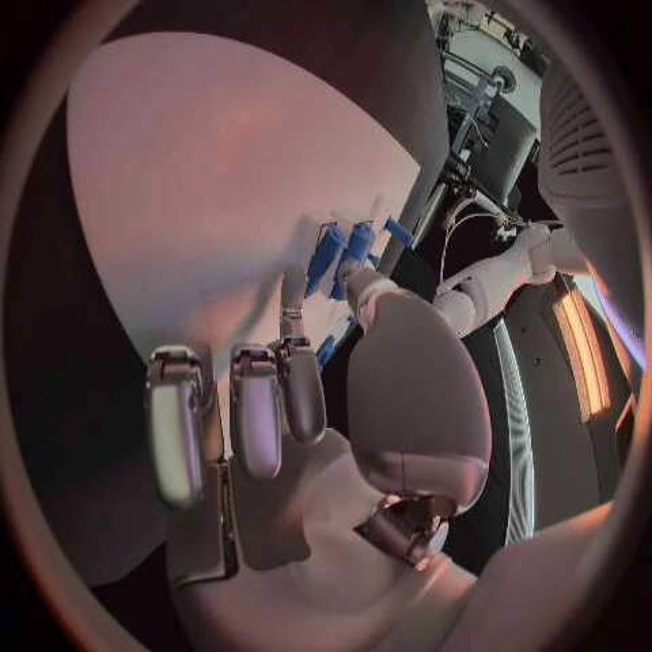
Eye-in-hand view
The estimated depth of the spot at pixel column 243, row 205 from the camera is 0.08 m.
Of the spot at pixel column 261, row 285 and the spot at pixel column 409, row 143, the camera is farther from the spot at pixel column 409, row 143.
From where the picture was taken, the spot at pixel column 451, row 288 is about 0.36 m away.
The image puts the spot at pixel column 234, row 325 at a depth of 0.12 m.
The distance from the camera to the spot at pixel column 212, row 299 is 0.09 m.
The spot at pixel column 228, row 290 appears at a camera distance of 0.10 m.
